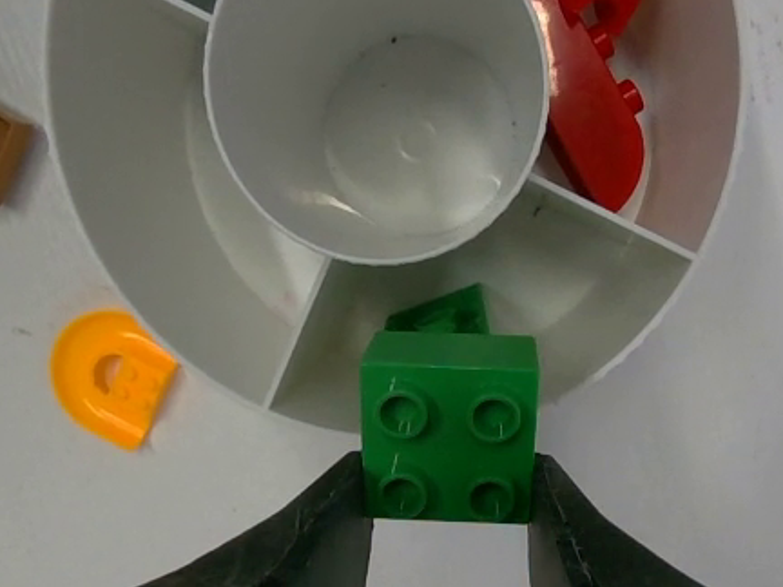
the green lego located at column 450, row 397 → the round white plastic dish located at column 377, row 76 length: 13 centimeters
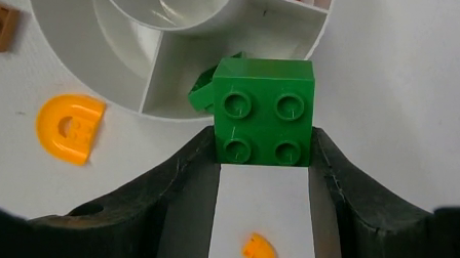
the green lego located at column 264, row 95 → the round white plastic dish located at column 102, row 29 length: 17 centimeters
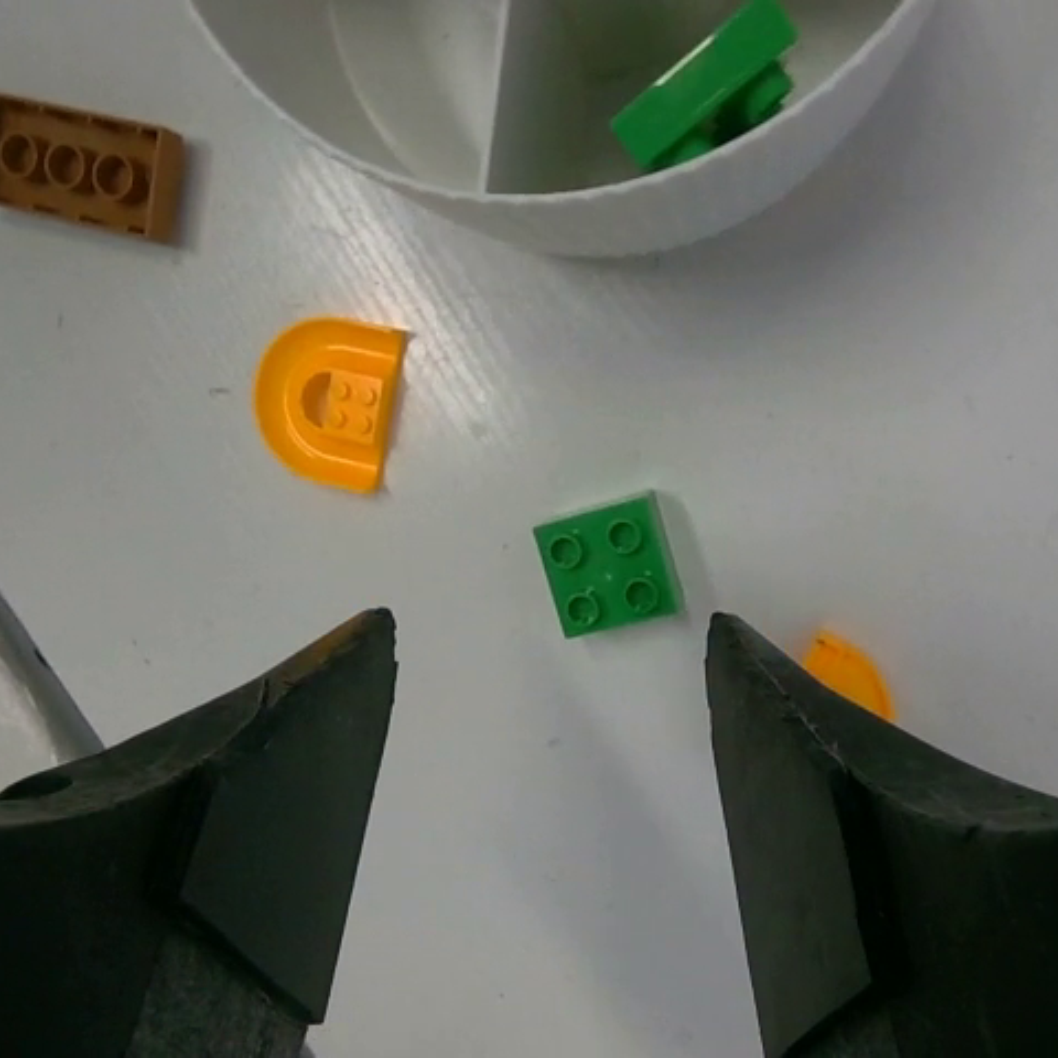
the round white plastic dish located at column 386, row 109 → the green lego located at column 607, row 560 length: 13 centimeters
